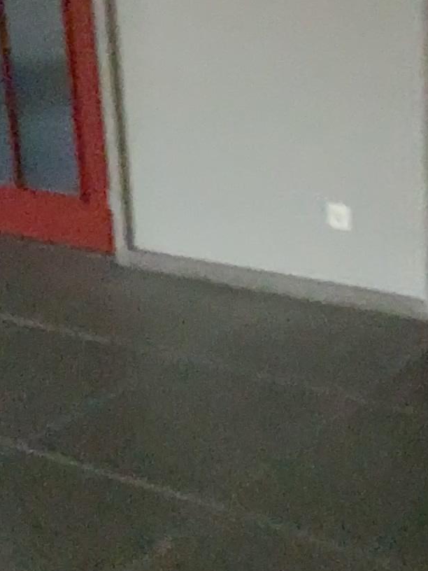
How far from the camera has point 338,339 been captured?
3.73 meters

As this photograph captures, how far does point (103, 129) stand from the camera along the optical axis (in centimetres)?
450

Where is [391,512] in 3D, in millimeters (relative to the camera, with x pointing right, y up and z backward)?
(426, -542, -2678)

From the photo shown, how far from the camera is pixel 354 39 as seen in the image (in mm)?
3693

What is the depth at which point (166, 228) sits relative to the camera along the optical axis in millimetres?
4467

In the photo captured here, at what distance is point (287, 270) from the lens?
4.15 metres

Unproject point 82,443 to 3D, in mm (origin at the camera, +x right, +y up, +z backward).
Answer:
(-358, -433, -3141)

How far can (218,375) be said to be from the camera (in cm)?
351

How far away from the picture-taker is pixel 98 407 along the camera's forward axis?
11.0 ft

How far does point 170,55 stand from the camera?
419cm

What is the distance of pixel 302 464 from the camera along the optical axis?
2.93 meters
